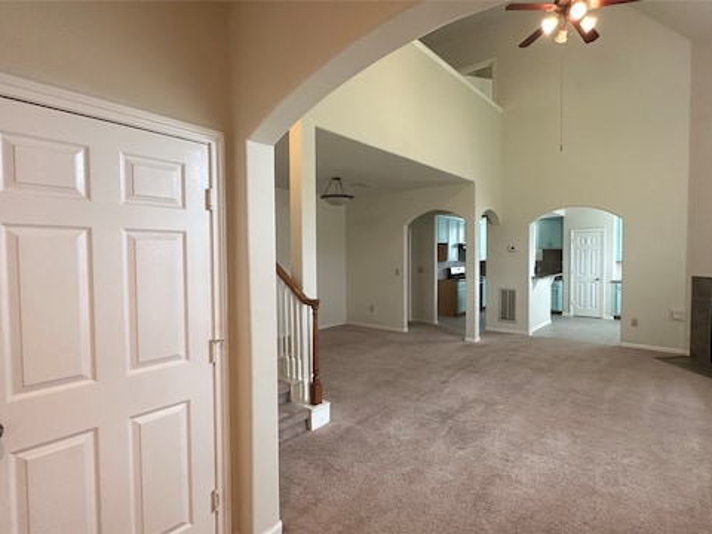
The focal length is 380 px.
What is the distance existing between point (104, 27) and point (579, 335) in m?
6.90

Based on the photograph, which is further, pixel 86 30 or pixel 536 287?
pixel 536 287

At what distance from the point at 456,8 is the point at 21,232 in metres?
1.48

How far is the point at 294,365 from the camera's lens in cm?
332

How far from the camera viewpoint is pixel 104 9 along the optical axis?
4.76 ft

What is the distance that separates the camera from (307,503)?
2.21 meters

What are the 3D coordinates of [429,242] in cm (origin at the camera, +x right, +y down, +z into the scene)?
(152, -50, 764)

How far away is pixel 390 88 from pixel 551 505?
395 cm

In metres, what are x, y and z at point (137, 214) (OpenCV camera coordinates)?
(-0.80, -0.20, 1.55)

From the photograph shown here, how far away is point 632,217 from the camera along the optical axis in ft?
17.2

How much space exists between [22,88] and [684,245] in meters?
6.56

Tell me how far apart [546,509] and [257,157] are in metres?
2.34

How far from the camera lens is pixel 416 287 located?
781 cm

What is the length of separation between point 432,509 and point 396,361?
2856mm

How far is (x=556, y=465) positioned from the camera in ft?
7.83

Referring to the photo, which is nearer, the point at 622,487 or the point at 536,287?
the point at 622,487

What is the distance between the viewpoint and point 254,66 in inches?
65.9

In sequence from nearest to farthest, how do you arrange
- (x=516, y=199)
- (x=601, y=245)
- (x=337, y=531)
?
1. (x=337, y=531)
2. (x=516, y=199)
3. (x=601, y=245)

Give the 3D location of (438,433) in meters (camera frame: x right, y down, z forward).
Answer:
(0.65, 1.29, 2.92)

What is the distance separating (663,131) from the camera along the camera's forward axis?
494 cm

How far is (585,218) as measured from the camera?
7809 mm

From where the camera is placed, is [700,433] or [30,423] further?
[700,433]

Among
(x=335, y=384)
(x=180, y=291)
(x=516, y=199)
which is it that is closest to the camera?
(x=180, y=291)
